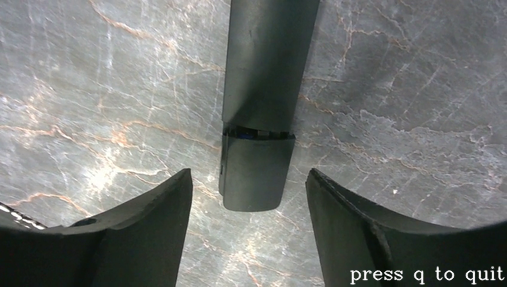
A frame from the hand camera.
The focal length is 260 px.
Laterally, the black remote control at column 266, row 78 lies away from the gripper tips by 8 mm to the right.
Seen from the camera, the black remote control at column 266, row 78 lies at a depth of 125 mm.
